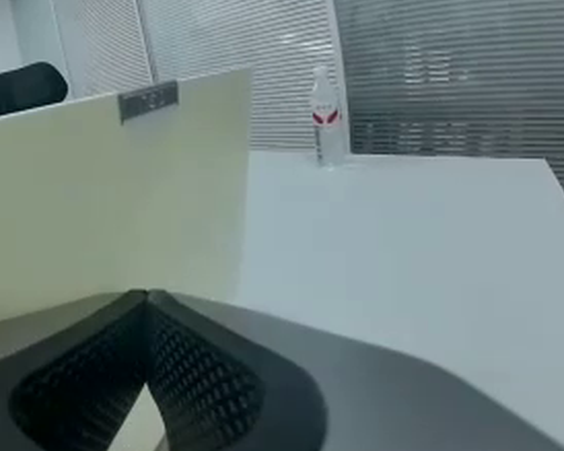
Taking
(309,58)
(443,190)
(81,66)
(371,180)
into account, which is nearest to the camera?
(443,190)

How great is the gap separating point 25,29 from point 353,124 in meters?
3.233

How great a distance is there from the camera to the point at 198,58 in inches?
54.52

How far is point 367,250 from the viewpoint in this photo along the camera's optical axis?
46.3 cm

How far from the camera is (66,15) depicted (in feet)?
5.327

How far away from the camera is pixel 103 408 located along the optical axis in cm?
8.6

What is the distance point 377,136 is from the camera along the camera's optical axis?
1243 mm

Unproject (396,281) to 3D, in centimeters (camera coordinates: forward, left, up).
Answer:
(40.1, -13.6, -6.7)

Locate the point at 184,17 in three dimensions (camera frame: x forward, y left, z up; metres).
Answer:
(1.296, 0.425, 1.039)

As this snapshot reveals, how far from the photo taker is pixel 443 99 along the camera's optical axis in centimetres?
107.5

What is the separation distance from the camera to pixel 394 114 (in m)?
1.173

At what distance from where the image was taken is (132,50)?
1529 millimetres

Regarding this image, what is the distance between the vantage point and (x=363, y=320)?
35.3 cm

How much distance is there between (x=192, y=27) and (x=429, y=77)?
3.559 feet

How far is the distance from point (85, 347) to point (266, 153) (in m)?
0.863

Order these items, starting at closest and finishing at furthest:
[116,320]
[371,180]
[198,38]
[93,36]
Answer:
[116,320] → [371,180] → [198,38] → [93,36]

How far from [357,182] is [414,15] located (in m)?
0.739

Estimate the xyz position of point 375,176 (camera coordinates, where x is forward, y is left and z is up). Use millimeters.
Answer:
(681, -196, 96)

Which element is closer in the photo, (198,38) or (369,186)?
(369,186)

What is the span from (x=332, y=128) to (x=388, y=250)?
321 mm

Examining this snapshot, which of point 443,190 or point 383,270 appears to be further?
point 443,190

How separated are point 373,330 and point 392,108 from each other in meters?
1.026
